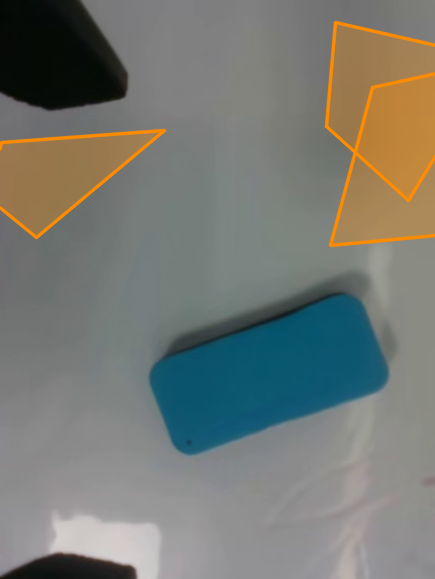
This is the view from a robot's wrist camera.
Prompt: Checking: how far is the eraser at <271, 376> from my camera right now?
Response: The camera is 25cm from the eraser at <271, 376>.

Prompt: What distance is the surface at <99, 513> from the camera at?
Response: Close to 28cm.

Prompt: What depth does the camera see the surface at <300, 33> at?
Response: The depth is 26cm.

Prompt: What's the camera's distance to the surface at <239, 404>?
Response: About 26cm.

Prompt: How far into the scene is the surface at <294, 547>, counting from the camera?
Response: I'd say 27cm.

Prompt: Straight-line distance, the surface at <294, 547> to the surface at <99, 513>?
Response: Best guess: 10cm.

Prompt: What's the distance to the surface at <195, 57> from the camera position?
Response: 27cm, roughly.

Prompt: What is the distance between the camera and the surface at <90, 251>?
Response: 28cm from the camera.

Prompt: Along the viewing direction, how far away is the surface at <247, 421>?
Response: It's roughly 26cm from the lens.

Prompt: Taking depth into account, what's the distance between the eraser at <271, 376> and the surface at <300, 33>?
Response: About 16cm.

